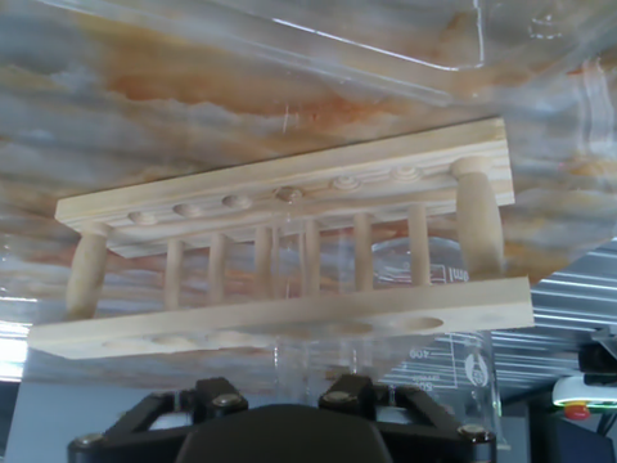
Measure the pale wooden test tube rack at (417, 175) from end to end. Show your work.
True size: about 21.7 cm
Edge pixels: (71, 277), (501, 224)
Size in pixels = sqrt((501 - 71)^2 + (277 - 224)^2) = 433 px
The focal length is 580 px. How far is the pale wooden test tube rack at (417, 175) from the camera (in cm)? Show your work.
Distance from the camera = focal length * true size / size in pixels = 580 * 21.7 / 433 = 29.1 cm
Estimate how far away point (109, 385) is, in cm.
87.3
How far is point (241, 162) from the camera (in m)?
0.286
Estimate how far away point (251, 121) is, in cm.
25.4
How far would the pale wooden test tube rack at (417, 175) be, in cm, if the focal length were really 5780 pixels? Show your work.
Distance from the camera = focal length * true size / size in pixels = 5780 * 21.7 / 433 = 289.7 cm
